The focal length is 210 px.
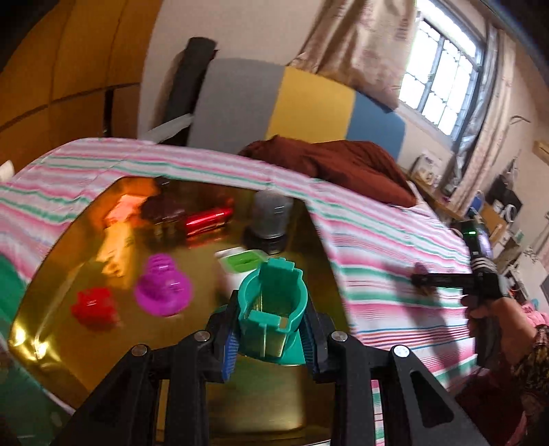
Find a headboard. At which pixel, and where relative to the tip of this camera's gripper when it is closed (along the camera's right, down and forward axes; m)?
[295,103], offset (0.120, -0.673, 0.707)

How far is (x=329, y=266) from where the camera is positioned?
193mm

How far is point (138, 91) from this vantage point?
0.887 metres

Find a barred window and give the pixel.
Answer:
(442, 86)

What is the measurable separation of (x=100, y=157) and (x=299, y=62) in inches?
43.15

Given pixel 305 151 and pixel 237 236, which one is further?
pixel 305 151

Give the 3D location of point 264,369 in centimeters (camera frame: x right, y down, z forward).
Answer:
(-0.4, 11.0, 15.4)

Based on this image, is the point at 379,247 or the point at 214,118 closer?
the point at 379,247

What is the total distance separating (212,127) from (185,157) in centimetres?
58.3

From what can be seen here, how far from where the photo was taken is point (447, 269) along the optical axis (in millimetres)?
394

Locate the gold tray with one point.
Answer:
[61, 350]

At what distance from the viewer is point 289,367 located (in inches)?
6.26

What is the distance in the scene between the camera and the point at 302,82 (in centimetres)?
79.6

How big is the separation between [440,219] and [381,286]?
1.132 m

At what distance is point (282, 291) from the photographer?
0.113 metres

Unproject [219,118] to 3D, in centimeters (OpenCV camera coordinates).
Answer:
(-23.8, -57.3, 86.1)

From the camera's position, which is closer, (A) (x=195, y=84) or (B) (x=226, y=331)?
(B) (x=226, y=331)

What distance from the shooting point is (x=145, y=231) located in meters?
0.235

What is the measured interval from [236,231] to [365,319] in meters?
0.198

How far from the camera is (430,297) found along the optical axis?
0.921ft
